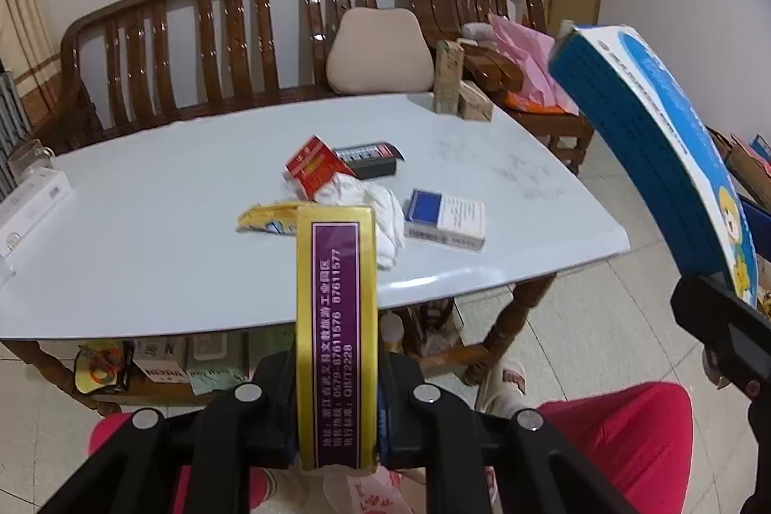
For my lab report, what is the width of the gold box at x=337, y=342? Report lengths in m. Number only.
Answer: 0.018
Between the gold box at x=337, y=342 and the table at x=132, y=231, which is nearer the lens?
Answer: gold box
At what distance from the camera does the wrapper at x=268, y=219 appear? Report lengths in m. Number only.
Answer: 0.341
